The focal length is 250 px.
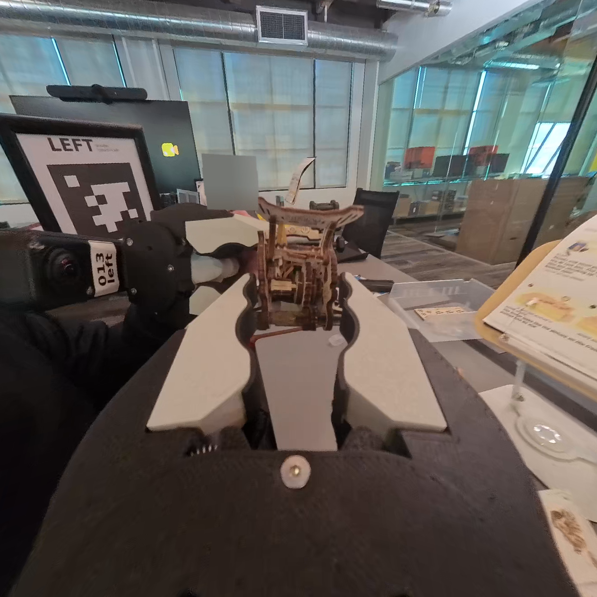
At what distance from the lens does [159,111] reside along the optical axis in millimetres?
2894

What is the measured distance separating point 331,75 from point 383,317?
19.315 feet

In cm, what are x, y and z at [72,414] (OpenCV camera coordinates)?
(-25.9, 13.2, 28.7)

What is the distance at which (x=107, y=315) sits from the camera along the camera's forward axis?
2.231m

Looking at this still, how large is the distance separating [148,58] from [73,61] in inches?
41.82

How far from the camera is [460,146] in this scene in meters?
4.912

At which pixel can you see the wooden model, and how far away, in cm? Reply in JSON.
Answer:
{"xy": [297, 274], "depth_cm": 14.6}

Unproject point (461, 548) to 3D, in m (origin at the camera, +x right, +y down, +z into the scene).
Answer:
(0.026, 0.040, 0.041)

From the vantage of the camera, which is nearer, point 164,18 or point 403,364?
point 403,364

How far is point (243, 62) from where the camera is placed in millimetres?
4055

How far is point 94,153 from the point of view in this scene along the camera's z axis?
1.618 ft

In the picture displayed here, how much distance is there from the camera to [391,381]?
73 mm

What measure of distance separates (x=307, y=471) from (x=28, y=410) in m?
0.338

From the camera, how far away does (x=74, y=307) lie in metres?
2.296

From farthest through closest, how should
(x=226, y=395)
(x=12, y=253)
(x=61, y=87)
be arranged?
(x=61, y=87), (x=12, y=253), (x=226, y=395)

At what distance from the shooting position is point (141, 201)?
1.955 feet

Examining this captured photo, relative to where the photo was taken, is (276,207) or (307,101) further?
(307,101)

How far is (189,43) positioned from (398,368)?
5613 mm
